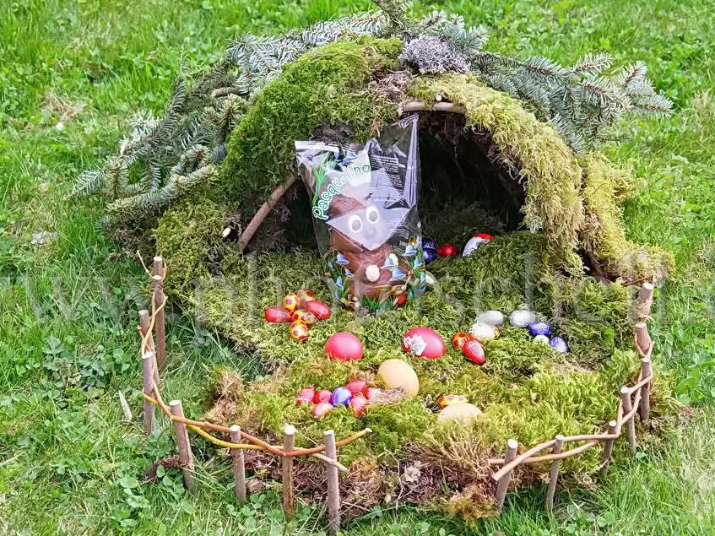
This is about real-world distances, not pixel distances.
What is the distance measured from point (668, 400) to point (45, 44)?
431cm

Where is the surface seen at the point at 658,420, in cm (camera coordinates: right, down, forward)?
(116, 59, 324)

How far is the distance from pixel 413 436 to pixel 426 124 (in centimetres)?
158

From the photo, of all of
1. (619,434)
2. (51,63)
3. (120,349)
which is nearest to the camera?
(619,434)

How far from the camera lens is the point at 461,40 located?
3907 millimetres

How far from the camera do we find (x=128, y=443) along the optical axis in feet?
10.8

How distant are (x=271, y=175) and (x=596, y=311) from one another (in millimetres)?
1548

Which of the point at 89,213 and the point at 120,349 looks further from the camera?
the point at 89,213

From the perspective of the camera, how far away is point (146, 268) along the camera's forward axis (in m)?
3.94

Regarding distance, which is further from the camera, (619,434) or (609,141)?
(609,141)

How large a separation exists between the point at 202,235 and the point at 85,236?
2.63 ft

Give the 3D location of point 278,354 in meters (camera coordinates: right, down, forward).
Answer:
(-0.33, 0.37, 3.62)

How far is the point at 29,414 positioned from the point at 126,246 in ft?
3.27

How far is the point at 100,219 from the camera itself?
425cm

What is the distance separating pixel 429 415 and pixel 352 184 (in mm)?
1101

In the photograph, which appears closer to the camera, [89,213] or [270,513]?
[270,513]

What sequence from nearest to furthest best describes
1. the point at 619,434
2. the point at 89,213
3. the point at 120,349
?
the point at 619,434
the point at 120,349
the point at 89,213

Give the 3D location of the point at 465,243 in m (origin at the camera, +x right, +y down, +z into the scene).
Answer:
(0.55, -0.13, 4.32)

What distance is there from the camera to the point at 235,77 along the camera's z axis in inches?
170

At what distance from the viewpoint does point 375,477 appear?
3000 millimetres

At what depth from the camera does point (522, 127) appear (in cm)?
346

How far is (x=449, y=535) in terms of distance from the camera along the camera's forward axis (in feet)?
9.60

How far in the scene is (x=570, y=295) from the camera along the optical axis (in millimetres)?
3756
